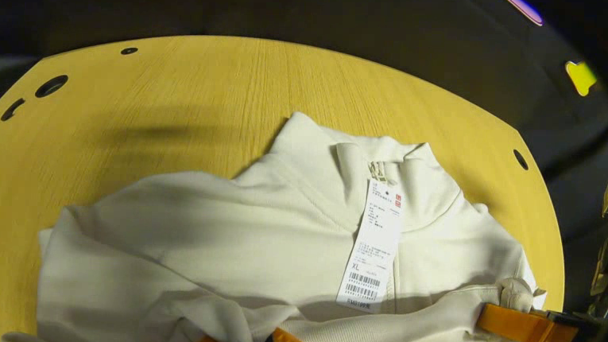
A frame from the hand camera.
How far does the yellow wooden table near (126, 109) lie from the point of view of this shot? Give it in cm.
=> 23.9 centimetres
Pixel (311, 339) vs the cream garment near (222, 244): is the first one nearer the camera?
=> yes
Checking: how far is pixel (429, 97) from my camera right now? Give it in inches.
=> 17.1 inches
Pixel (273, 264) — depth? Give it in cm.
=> 17.2 centimetres
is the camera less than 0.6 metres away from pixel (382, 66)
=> yes
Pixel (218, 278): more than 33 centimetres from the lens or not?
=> no
